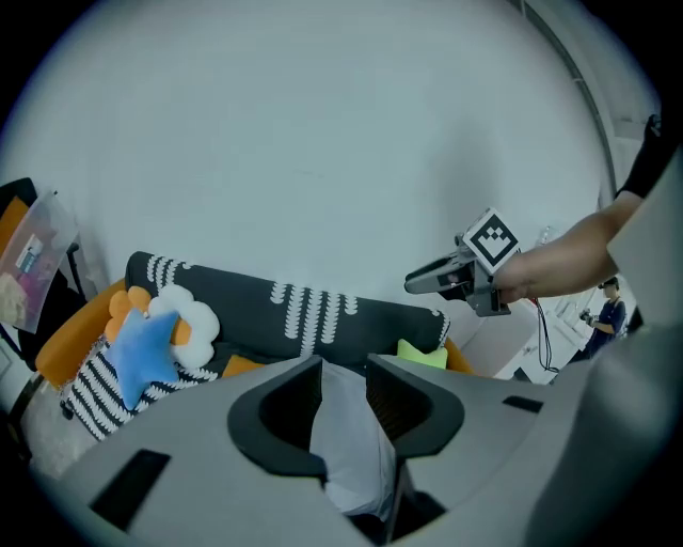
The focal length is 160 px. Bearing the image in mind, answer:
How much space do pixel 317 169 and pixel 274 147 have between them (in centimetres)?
15.1

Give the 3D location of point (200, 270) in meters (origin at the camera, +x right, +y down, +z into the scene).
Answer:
(-0.545, -0.017, 0.519)

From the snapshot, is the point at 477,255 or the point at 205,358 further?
the point at 205,358

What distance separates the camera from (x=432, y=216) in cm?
51.6

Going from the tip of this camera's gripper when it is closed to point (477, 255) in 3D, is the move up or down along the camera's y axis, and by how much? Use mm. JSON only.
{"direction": "up", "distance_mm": 79}

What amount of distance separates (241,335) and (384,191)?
736 millimetres

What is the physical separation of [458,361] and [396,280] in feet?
1.574

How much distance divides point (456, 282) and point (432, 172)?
44.4 cm

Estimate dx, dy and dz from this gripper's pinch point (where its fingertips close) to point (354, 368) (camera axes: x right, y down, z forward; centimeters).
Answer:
(5.7, 33.8, 51.5)

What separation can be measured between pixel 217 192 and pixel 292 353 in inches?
25.50

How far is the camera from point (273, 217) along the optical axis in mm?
494

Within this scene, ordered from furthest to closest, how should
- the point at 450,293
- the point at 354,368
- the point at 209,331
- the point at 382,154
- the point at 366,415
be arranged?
the point at 354,368
the point at 209,331
the point at 382,154
the point at 366,415
the point at 450,293

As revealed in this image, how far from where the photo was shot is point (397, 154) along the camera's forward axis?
424 millimetres

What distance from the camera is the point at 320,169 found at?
439 mm

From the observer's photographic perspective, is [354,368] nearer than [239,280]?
No

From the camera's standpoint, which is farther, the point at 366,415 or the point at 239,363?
the point at 239,363

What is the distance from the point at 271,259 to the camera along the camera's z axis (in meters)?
0.555

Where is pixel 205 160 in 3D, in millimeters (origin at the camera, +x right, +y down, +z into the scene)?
(-452, -387, 383)

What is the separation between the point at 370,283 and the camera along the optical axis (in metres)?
0.620

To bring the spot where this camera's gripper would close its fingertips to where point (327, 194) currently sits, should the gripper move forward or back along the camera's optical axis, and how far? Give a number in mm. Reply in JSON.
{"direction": "forward", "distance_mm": 365}

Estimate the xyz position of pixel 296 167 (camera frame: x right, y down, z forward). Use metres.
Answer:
(-0.132, -0.329, 0.431)

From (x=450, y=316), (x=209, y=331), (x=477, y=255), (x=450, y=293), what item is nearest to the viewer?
(x=477, y=255)

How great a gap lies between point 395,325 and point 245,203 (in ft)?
2.326

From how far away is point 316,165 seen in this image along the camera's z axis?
432mm

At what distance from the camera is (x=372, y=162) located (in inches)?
17.17

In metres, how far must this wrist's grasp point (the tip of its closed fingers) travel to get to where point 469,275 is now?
0.212

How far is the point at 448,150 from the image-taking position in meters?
0.409
